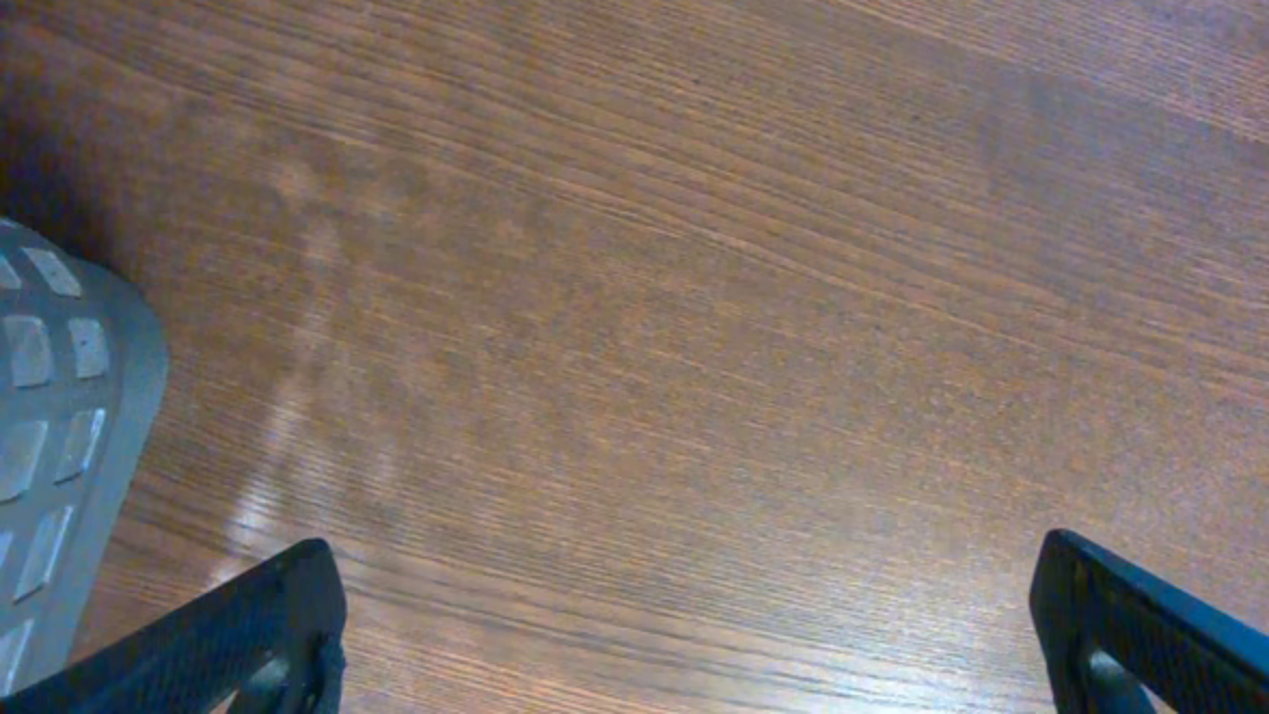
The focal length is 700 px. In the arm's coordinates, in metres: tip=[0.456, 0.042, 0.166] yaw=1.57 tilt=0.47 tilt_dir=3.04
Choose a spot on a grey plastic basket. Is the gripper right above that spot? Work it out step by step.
Grey plastic basket: pixel (83, 357)
Going straight down, the gripper lands at: (667, 422)
Error right in the picture ≈ -0.171 m
Error up in the picture ≈ 0.025 m
Picture right, in the arm's axes = (cos(yaw), sin(yaw)) = (cos(1.57), sin(1.57)) = (0.001, 1.000)
Picture up, in the arm's axes = (-sin(yaw), cos(yaw)) = (-1.000, 0.001)
Move = error right × picture right + error up × picture up = -0.171 × (0.001, 1.000) + 0.025 × (-1.000, 0.001) = (-0.025, -0.171) m
Goal = tip + move = (0.456, 0.042) + (-0.025, -0.171) = (0.431, -0.129) m
Length of the move = √((-0.025)² + (-0.171)²) = 0.173 m
Lined up (within 0.02 m)? 0.173 ≥ 0.02, so no
